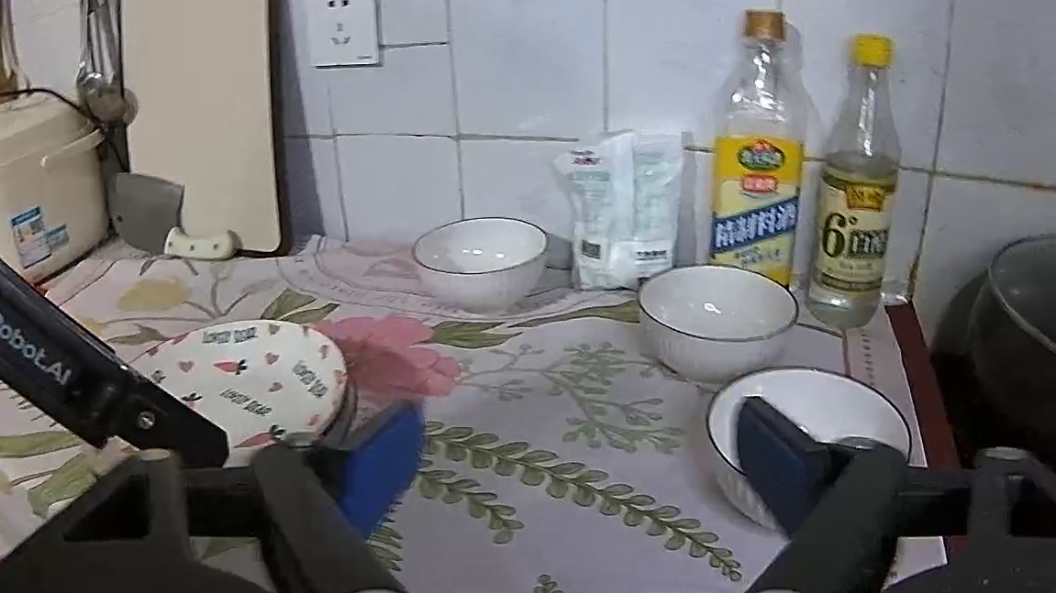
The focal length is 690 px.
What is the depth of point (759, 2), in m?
0.54
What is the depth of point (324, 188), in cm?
74.0
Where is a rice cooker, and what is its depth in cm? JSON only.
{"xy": [16, 170], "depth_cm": 60.3}
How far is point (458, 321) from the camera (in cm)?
59.6
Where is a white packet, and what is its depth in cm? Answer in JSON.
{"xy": [597, 170], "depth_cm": 60.8}
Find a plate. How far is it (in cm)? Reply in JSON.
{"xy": [266, 381], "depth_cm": 46.7}
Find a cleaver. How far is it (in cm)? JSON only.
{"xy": [144, 203], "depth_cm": 74.6}
